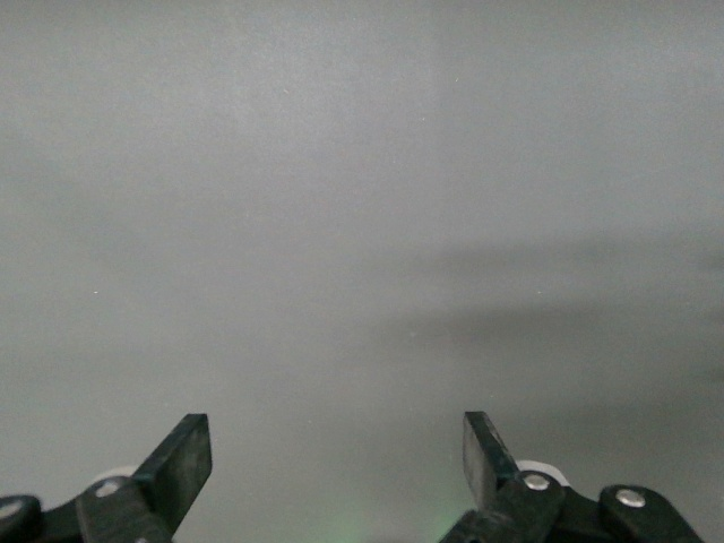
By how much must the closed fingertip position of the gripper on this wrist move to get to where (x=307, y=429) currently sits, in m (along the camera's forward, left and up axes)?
(0.417, 0.067, -0.141)

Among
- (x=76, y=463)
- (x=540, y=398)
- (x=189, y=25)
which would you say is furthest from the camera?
(x=76, y=463)

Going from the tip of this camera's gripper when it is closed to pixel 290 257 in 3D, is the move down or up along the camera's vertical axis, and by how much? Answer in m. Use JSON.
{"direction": "up", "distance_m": 0.085}

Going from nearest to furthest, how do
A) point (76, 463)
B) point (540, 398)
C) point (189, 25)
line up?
point (189, 25)
point (540, 398)
point (76, 463)

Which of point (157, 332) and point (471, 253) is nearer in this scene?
point (471, 253)

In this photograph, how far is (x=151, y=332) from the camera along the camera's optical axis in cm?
55.3

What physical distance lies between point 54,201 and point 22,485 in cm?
42.9

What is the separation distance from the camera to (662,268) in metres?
0.498

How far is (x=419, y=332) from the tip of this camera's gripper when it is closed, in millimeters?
378

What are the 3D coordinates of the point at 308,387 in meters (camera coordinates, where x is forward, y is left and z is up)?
(0.563, 0.074, -0.143)

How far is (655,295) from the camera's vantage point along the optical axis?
506 millimetres

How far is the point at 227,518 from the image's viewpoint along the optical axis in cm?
63.1

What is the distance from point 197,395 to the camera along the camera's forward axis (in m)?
0.575

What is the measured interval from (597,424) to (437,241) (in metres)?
0.319

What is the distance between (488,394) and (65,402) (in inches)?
22.18

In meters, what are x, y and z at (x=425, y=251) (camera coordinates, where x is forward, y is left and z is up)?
(0.507, -0.070, 0.028)

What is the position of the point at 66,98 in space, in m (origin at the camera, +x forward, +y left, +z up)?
(0.481, 0.331, 0.196)

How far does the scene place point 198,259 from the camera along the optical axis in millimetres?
524

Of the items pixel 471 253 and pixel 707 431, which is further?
pixel 707 431

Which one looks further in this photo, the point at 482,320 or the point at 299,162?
the point at 482,320

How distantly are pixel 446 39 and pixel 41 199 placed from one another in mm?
495

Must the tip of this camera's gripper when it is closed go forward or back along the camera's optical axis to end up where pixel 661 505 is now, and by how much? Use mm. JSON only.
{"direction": "back", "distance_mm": 69}

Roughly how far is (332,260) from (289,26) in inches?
9.92

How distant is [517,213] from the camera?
489 mm

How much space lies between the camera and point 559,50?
1.453 feet

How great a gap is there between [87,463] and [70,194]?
0.379m

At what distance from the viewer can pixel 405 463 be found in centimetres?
58.8
